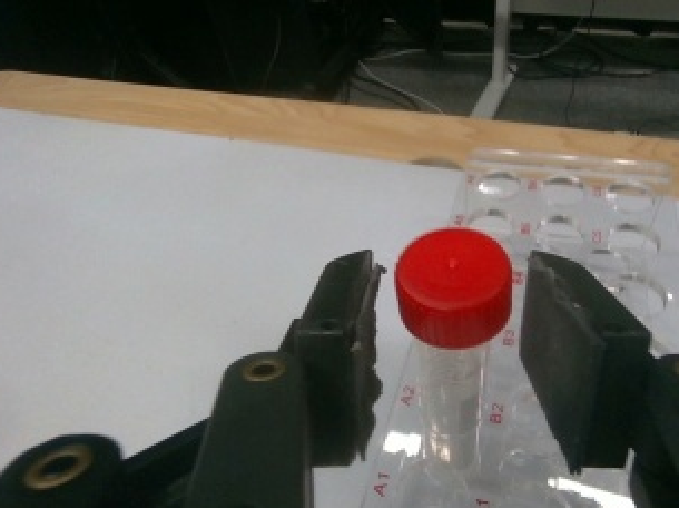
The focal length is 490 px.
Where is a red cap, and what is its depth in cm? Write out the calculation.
Location: (453, 266)
Endpoints: (453, 228), (453, 348)
Size in the image = 348 - 228 = 120 px
True size ≈ 2.2 cm
Depth = focal length · true size / size in the image = 490 · 2.2 / 120 = 9.0 cm
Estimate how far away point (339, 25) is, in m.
1.701
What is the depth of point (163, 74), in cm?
143.2
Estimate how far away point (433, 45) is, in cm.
153.0
